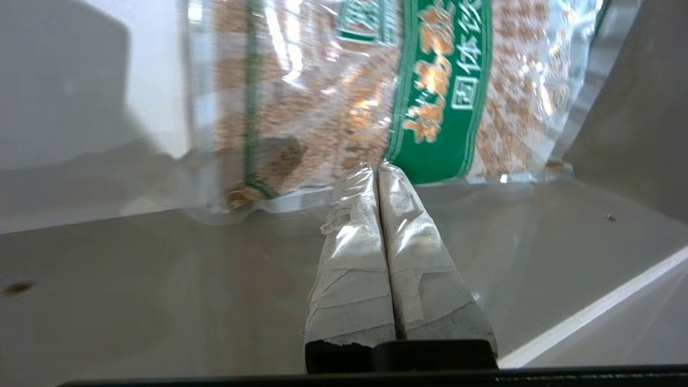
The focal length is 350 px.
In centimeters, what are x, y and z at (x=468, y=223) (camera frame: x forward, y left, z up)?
(22.6, -8.3, -1.9)

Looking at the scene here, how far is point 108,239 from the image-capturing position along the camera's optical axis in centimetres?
16.2

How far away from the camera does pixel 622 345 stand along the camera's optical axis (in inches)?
6.21

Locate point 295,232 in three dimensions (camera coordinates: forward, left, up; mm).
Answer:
(187, 25, -20)

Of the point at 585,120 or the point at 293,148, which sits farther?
the point at 585,120

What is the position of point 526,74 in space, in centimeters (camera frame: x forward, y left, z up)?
(23.5, -12.6, 8.2)

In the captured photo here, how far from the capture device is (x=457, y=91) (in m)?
0.197

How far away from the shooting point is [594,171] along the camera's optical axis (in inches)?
11.44

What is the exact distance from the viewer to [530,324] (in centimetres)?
15.8

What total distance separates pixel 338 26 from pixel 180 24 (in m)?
0.070

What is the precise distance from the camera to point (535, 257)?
0.660ft

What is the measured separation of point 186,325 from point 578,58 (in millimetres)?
294

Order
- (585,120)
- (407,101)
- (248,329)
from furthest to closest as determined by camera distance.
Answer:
(585,120) → (407,101) → (248,329)

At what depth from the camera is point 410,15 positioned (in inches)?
6.66

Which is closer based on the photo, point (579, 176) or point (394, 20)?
point (394, 20)

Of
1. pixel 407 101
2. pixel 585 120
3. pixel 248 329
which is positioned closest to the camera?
pixel 248 329

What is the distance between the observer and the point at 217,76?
0.157m

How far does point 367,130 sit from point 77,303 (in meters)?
0.143

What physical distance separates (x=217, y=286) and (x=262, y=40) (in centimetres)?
10.7

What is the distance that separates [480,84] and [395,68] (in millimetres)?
63

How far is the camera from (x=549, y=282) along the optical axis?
18.3cm

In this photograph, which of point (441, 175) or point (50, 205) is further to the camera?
point (441, 175)

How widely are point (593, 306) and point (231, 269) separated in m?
0.181
